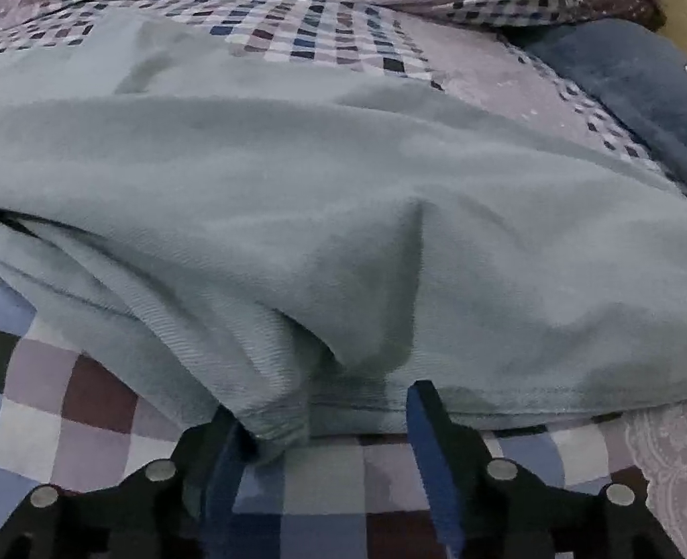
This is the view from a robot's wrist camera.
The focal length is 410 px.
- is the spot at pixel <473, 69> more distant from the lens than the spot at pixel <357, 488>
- yep
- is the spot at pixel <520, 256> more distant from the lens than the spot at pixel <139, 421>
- yep
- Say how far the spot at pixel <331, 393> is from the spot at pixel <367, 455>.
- approximately 2.3 cm
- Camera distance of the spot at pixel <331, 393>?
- approximately 12.6 cm
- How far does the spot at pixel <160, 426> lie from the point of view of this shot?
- approximately 11.5 cm
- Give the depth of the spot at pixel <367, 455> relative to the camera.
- approximately 12.1 cm
